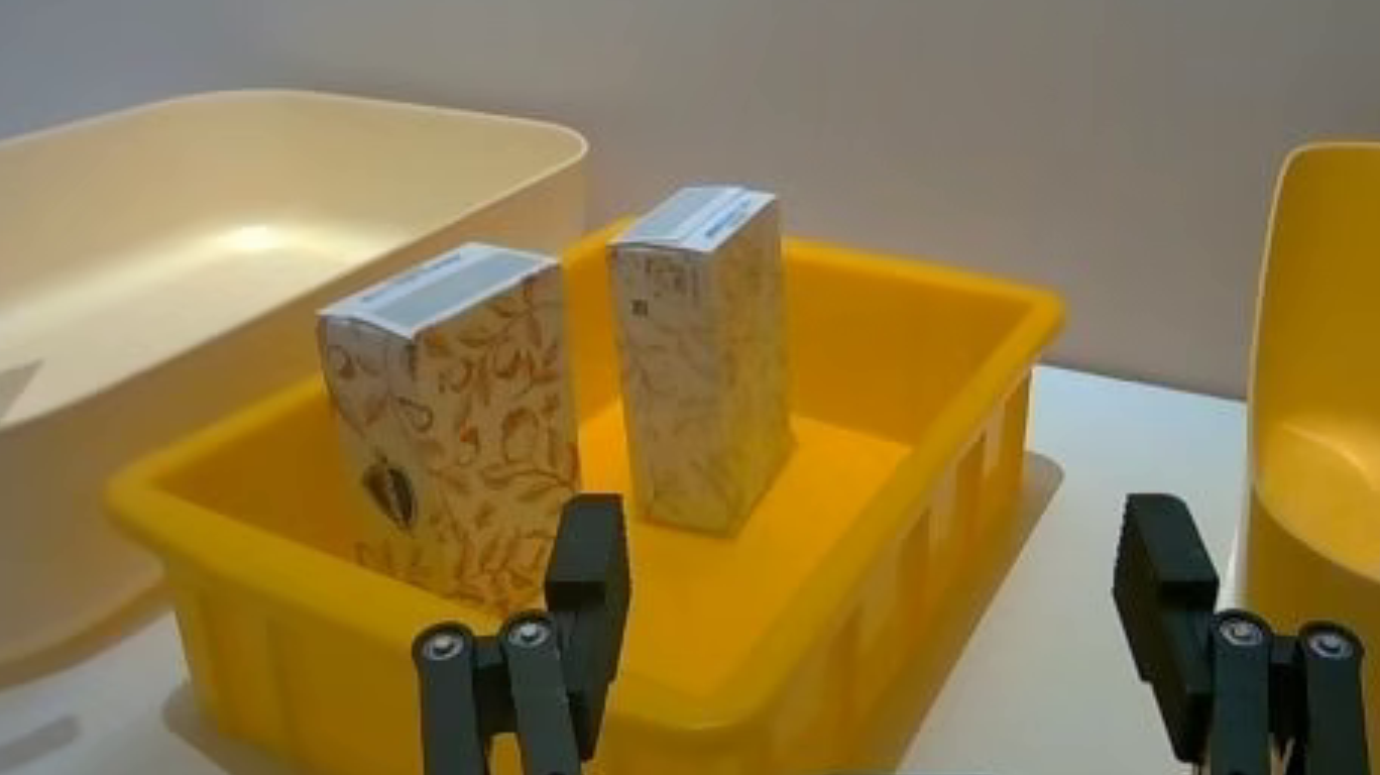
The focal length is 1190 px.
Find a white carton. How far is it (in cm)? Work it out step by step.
Position in the image: (694, 273)
Edge pixels: (690, 188), (715, 530)
Span in pixels = √((715 − 690)² + (530 − 188)²) = 343 px
Real span ≈ 11.2 cm
Depth = focal length × real span ÷ span in pixels = 1190 × 11.2 ÷ 343 = 38.9 cm
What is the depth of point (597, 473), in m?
0.430
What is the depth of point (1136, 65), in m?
0.469
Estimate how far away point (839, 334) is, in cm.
44.5
